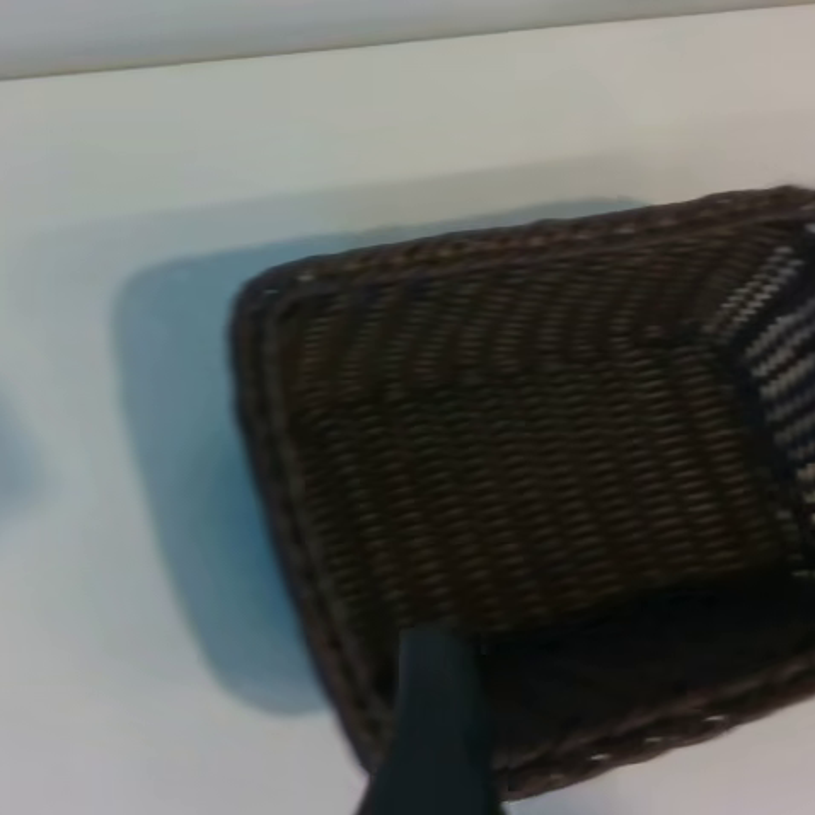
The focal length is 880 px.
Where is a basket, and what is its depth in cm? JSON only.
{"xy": [256, 358], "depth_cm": 35.8}
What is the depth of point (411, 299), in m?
0.393
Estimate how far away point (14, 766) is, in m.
0.327
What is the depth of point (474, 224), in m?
0.497
